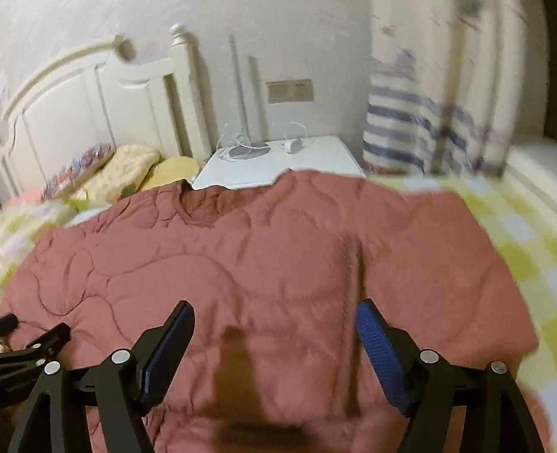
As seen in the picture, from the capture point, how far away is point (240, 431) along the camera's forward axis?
0.107 meters

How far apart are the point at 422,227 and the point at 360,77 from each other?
91.1cm

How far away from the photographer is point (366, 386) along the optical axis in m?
0.106

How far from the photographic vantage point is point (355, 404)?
101 mm

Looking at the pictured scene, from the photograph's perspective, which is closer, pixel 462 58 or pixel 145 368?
pixel 145 368

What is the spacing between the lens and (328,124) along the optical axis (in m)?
0.978

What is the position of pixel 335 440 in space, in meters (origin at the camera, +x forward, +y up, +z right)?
(0.098, -0.109, 0.030)

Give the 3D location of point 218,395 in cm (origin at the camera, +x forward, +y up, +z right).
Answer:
(10.1, -7.9, -2.8)

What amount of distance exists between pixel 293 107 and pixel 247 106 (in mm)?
182

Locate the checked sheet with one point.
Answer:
(548, 297)

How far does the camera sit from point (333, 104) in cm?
93.0

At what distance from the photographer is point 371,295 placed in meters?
0.148

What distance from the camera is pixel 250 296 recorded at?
143 millimetres

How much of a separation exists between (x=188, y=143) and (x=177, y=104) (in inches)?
6.93

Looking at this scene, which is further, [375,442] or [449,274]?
[449,274]

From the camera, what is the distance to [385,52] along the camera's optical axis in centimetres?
56.8

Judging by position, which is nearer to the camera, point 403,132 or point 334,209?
point 334,209

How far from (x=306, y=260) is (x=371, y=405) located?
0.094 meters
